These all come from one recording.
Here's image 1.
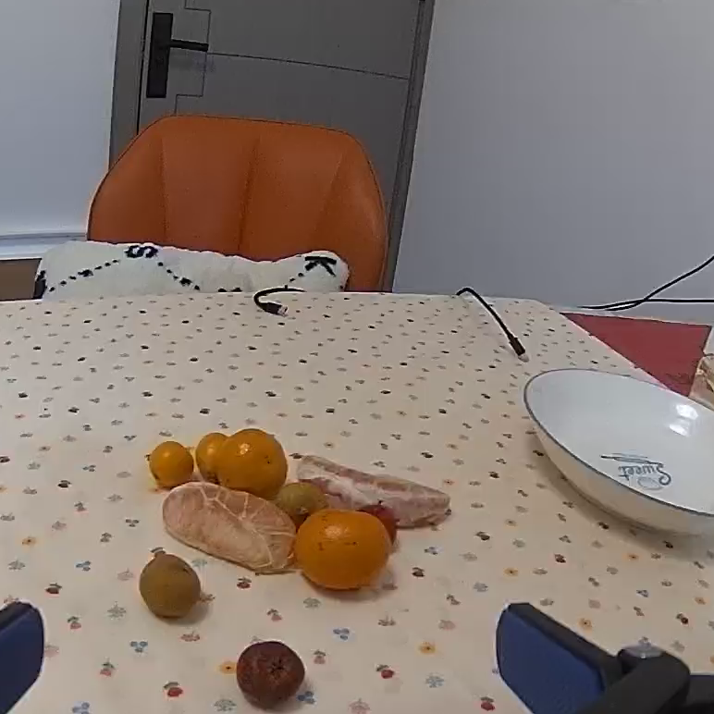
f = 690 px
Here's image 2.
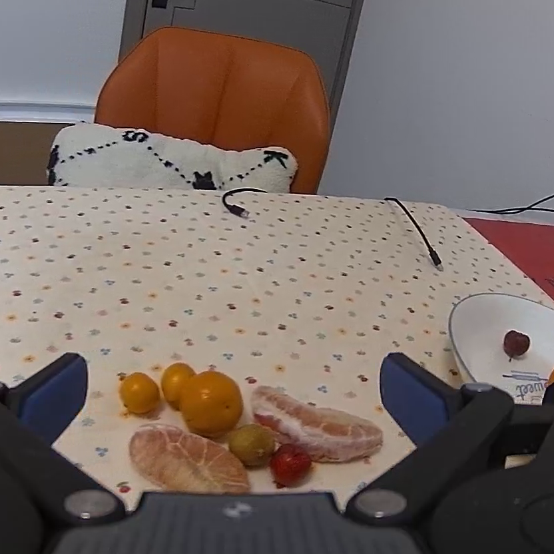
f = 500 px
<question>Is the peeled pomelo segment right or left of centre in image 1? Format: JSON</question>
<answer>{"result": "left"}</answer>
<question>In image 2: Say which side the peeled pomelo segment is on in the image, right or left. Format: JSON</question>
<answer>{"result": "left"}</answer>
